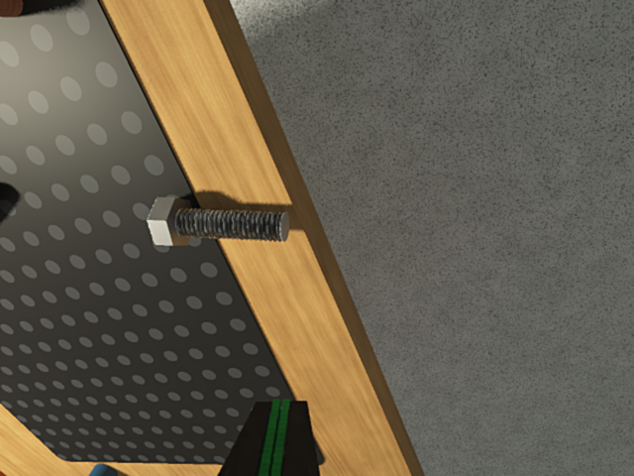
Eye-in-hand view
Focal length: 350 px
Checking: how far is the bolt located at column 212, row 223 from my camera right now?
178 mm.
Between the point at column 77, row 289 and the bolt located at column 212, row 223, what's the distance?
144 mm.
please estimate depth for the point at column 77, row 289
250 mm.
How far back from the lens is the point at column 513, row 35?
696 mm.
